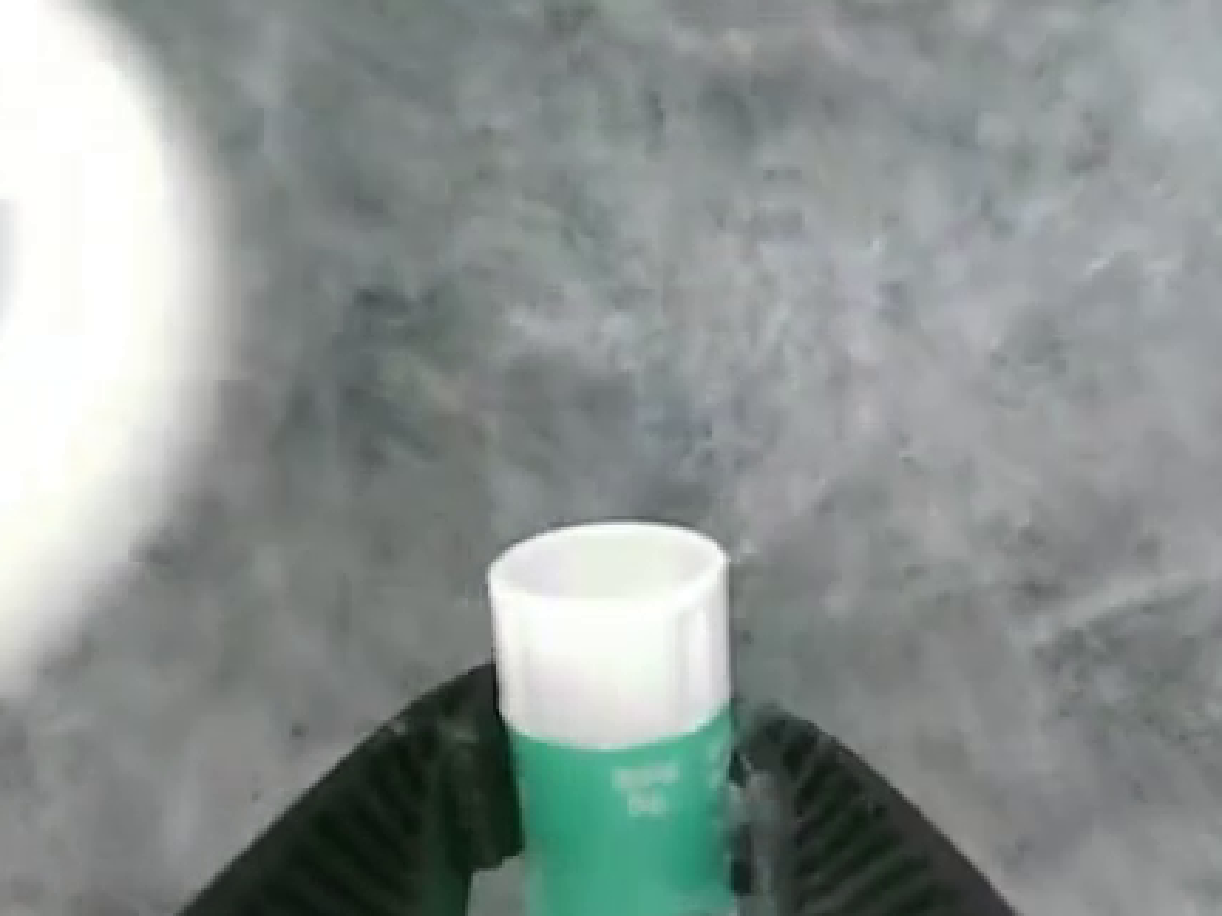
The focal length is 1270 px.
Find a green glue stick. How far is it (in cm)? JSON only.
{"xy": [619, 829], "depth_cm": 11.5}
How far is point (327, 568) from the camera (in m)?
0.131
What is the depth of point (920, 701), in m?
0.135
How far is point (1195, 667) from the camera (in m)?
0.134
